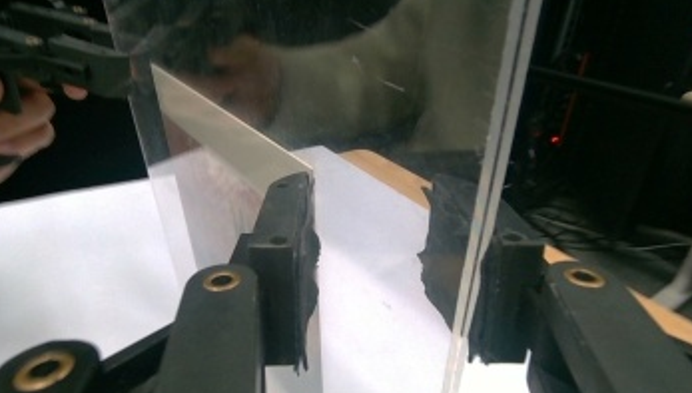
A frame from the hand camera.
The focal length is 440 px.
camera depth of the spot at pixel (615,216) = 170.2cm
camera-to-spot at pixel (437,276) distance = 7.9cm
distance camera to the spot at pixel (565,134) = 196.1cm
front-most of the spot at pixel (493,294), the spot at pixel (605,6) = the spot at pixel (493,294)
depth reading for the spot at pixel (505,386) = 35.0cm
line length the spot at pixel (605,6) to the spot at pixel (565,134) = 54.1cm
